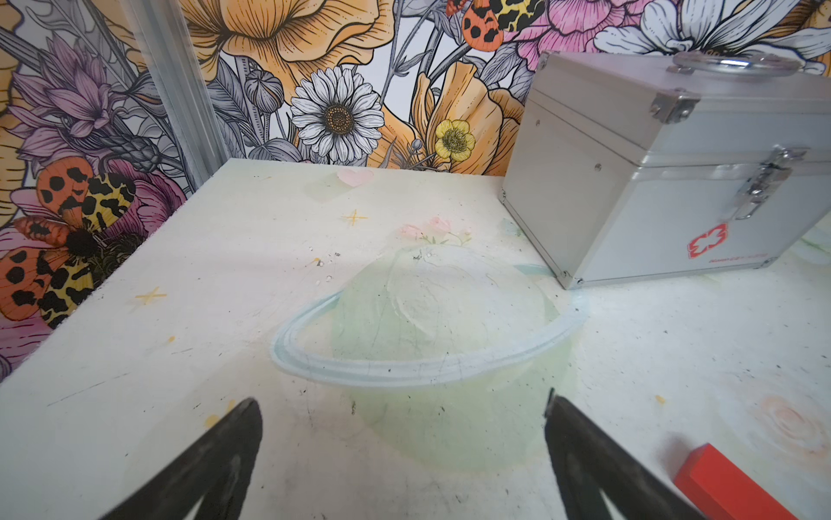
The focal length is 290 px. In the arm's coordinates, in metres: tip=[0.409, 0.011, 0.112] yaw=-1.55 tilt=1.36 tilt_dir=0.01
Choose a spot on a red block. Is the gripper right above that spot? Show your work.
Red block: pixel (716, 486)
Where the gripper would land: (392, 506)
Error right in the image ≈ 0.178 m
Error up in the image ≈ 0.006 m
Image right, in the arm's axes = (cos(yaw), sin(yaw)) = (cos(-1.55), sin(-1.55)) = (0.021, -1.000)
Image up, in the arm's axes = (-sin(yaw), cos(yaw)) = (1.000, 0.021)
Move = error right × image right + error up × image up = 0.178 × (0.021, -1.000) + 0.006 × (1.000, 0.021) = (0.010, -0.178) m
New position = tip + move = (0.409, 0.011) + (0.010, -0.178) = (0.419, -0.167) m
Distance to move = √(0.010² + (-0.178)²) = 0.178 m
Lined up (within 0.02 m)? 0.178 ≥ 0.02, so no
